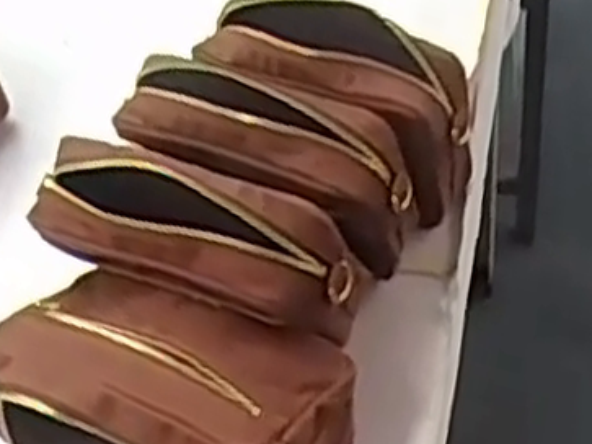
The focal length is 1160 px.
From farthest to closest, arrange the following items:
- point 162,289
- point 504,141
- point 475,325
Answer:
point 475,325, point 504,141, point 162,289

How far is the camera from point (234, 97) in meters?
0.680

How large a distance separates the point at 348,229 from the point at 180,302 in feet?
0.341

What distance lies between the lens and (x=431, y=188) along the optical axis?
2.409ft

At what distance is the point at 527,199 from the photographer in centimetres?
178.4

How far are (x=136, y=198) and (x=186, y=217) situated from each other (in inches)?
1.25

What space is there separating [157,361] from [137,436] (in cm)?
4.2

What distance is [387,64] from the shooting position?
2.290 ft

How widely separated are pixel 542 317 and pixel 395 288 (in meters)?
1.314

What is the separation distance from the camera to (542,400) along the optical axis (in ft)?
6.902

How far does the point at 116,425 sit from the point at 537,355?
154.9 cm

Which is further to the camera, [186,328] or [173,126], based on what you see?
[173,126]

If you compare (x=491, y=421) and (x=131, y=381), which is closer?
(x=131, y=381)

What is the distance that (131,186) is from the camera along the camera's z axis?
2.106ft

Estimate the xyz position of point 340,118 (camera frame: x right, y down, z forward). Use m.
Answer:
(0.026, -0.061, 0.677)

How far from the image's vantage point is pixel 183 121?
689 mm

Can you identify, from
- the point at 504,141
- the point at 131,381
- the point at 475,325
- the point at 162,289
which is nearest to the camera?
the point at 131,381

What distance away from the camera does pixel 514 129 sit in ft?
5.346

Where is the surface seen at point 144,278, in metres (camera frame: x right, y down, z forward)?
(-0.086, 0.032, 0.664)

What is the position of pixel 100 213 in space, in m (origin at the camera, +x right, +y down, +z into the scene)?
(-0.109, -0.005, 0.651)

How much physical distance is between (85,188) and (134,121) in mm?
72

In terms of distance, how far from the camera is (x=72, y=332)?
621 mm

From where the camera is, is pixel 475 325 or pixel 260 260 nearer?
pixel 260 260
